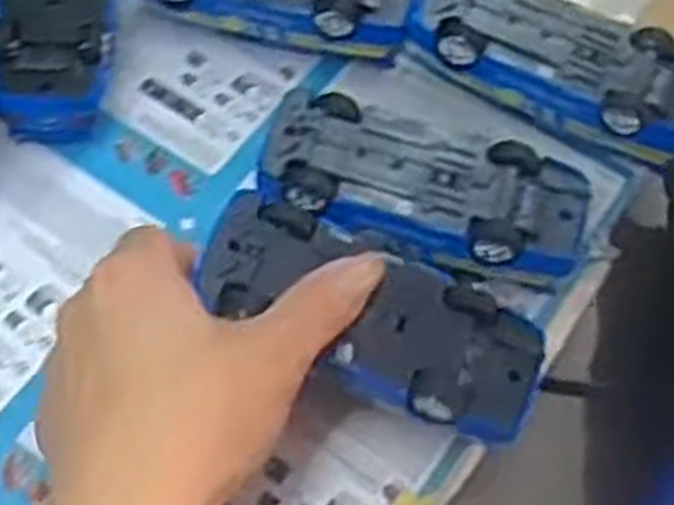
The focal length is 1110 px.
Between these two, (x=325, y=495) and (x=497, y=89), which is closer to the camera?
(x=325, y=495)

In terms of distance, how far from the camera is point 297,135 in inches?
17.63

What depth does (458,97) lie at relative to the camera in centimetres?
51.5

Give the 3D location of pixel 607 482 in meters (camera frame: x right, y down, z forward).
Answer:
(0.277, 0.238, 1.197)

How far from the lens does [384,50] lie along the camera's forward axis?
0.505 m

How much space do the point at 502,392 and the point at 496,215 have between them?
7.1cm

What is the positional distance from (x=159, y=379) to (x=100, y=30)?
0.196 m

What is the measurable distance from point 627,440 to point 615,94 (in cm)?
79.0

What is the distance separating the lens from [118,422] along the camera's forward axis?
0.324 metres

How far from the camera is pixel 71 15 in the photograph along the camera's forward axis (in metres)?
0.471

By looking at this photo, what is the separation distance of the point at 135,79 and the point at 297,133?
0.103 metres

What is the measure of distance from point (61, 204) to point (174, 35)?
10.9 centimetres

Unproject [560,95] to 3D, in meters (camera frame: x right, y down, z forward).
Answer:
(0.094, -0.067, 0.482)

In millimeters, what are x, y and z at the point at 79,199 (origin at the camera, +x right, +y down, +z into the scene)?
(-111, -23, 470)

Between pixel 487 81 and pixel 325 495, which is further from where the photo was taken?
pixel 487 81

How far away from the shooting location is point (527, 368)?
0.416 m

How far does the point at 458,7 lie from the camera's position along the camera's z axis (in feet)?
1.600

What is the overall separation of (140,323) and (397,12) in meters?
0.212

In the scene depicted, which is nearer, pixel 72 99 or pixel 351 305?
pixel 351 305

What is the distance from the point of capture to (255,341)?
1.162 ft

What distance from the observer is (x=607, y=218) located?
49.9 centimetres
